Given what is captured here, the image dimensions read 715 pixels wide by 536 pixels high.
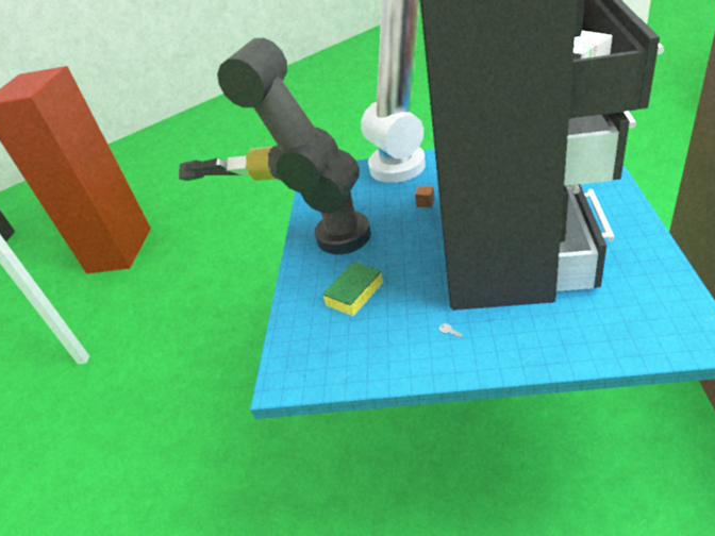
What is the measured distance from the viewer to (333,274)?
3.673 ft

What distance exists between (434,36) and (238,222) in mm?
1971

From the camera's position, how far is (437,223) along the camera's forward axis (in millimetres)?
1188

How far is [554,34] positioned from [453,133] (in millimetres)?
172

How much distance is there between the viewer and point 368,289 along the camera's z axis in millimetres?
1036

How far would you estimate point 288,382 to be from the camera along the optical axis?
0.928m

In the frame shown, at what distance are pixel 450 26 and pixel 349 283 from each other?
0.506 m

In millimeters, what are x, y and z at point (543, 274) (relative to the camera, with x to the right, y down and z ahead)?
(308, 11, 918)

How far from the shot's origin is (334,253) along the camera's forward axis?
1.162m

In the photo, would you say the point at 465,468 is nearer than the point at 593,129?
No

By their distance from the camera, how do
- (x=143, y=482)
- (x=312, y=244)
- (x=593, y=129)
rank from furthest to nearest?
(x=143, y=482) → (x=312, y=244) → (x=593, y=129)

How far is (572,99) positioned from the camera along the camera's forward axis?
73.9cm

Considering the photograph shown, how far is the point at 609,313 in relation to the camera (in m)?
0.918

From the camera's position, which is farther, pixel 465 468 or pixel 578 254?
pixel 465 468

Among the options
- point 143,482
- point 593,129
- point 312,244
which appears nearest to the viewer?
point 593,129

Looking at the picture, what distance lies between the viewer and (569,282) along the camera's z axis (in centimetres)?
94.7

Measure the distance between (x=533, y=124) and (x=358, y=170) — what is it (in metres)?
0.445

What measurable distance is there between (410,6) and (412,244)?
0.487 meters

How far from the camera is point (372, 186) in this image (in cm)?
134.7

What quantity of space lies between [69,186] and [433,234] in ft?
5.323

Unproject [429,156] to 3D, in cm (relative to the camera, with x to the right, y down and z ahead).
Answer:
(18.3, -28.2, 140.8)

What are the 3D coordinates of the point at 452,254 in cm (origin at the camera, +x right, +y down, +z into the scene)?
(15.5, -2.2, 90.3)
